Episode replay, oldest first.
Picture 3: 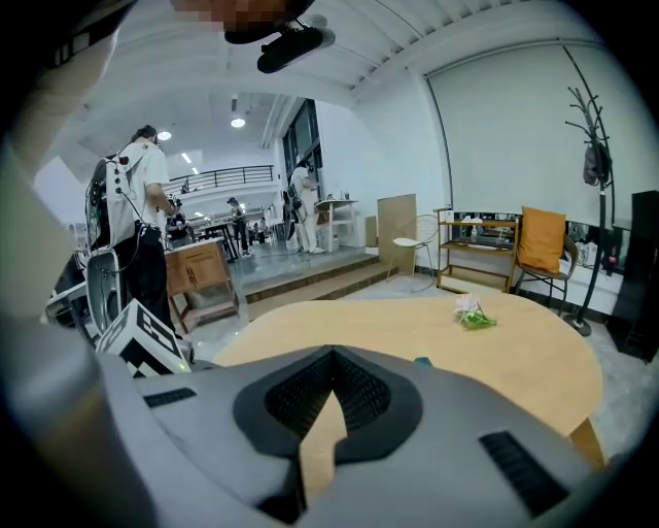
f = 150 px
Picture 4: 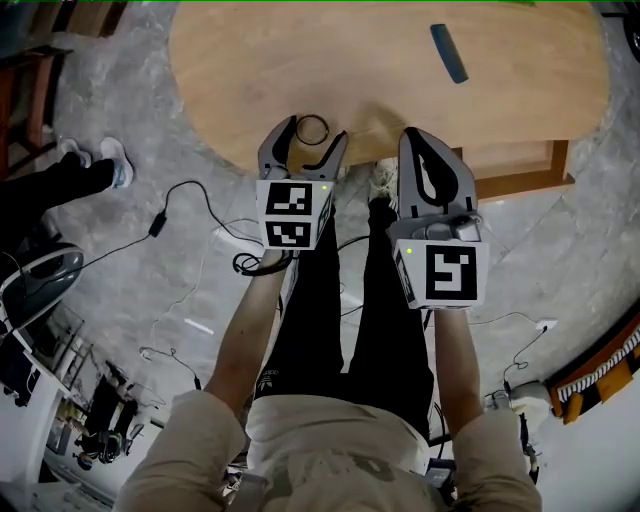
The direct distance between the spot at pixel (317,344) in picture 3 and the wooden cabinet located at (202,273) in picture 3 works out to 5 ft.
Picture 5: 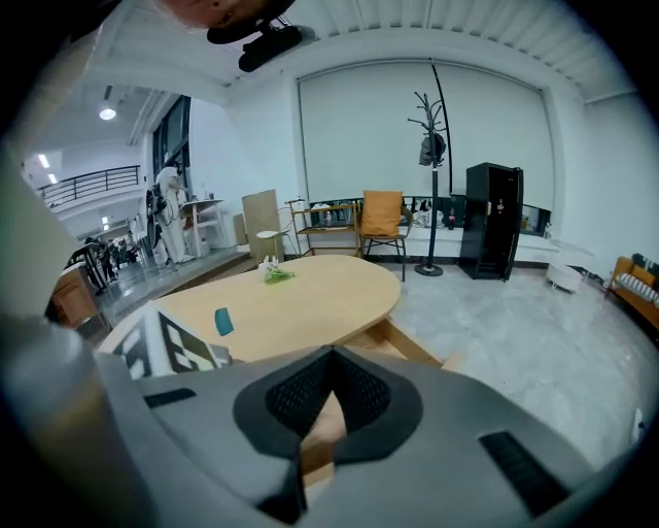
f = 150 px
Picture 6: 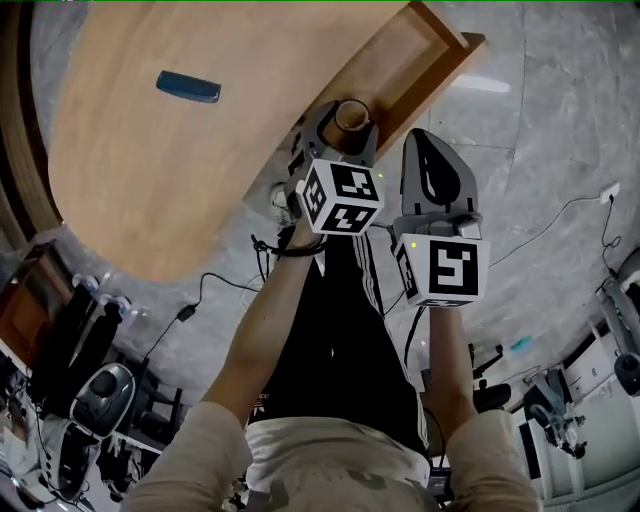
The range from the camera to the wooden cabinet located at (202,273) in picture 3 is 4 ft.
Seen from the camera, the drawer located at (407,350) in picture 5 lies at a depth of 1 ft.
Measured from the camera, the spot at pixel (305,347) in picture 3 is 1 ft away.
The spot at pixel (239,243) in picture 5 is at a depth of 8 ft.
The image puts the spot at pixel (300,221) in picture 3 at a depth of 8 ft.
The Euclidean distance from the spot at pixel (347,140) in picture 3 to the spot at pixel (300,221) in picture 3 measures 6 ft.
